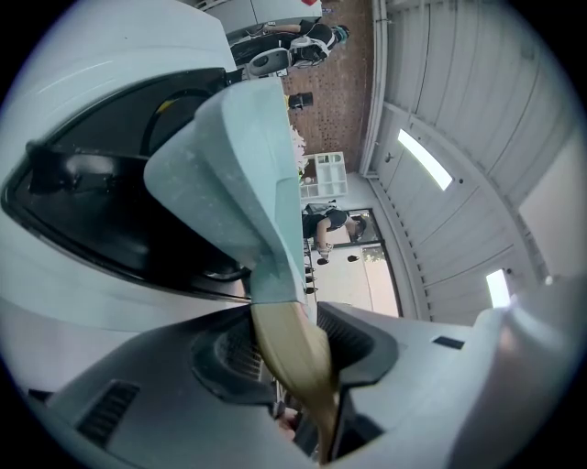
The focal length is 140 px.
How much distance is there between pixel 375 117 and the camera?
2.136 m

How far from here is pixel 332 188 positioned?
3231 millimetres

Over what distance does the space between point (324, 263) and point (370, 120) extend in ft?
11.185

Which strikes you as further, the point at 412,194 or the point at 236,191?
the point at 412,194

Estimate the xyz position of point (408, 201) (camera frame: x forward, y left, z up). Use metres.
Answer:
(2.325, -2.395, 0.697)

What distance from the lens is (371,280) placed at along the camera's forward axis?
8.427ft

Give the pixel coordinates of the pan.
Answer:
(249, 184)

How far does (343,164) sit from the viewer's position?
311.4 cm

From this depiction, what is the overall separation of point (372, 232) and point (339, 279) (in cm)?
139.4

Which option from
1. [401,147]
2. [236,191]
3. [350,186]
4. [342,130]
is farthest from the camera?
[350,186]

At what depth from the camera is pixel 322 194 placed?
129.08 inches

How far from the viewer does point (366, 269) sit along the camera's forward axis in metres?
2.684

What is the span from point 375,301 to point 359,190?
271.8 centimetres

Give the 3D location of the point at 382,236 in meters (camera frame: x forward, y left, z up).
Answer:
(2.909, -2.093, -0.049)

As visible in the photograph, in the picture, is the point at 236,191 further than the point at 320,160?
No

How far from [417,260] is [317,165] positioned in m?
3.081

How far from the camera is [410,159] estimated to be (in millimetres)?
2011

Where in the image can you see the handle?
(293, 358)

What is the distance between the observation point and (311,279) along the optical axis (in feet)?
8.218
